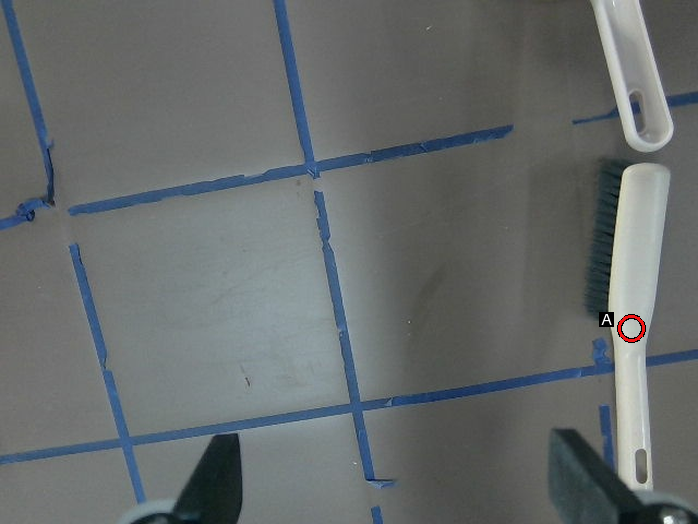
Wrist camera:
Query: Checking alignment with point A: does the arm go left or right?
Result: Right.
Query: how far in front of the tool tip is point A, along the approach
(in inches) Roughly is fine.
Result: Approximately 10 in.
